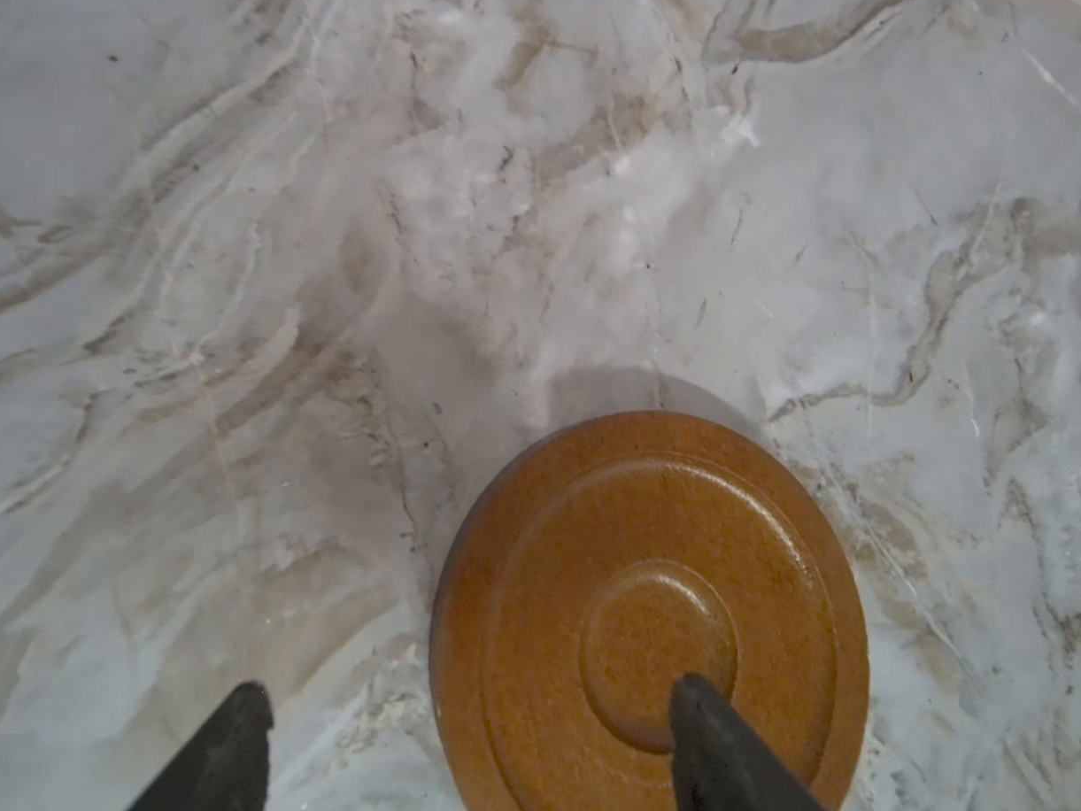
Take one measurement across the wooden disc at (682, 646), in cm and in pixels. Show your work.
Actual size ≈ 11.0 cm
Opposite edges: (429, 646), (867, 646)
Size in the image = 867 - 429 = 438 px
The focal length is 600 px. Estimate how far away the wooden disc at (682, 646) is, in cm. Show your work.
Distance from the camera = focal length · actual size / size in the image = 600 · 11.0 / 438 = 15.1 cm
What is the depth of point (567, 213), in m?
0.16
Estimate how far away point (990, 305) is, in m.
0.18
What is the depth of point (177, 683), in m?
0.13
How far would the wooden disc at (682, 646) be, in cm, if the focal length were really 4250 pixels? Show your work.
Distance from the camera = focal length · actual size / size in the image = 4250 · 11.0 / 438 = 106.7 cm
